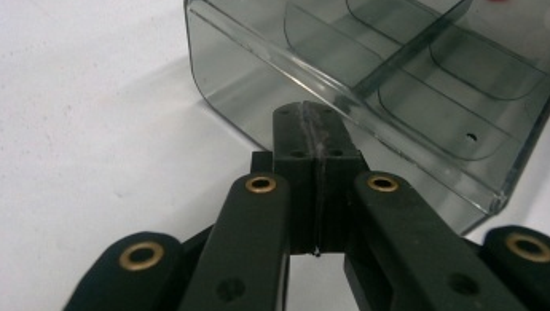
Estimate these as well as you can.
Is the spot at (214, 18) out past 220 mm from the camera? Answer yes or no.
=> No
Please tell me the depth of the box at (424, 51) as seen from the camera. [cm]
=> 20.6 cm
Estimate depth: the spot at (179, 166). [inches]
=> 5.4 in
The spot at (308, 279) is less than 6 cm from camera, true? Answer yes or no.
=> No
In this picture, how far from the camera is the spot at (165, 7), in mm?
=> 203 mm
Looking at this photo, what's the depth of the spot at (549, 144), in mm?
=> 175 mm
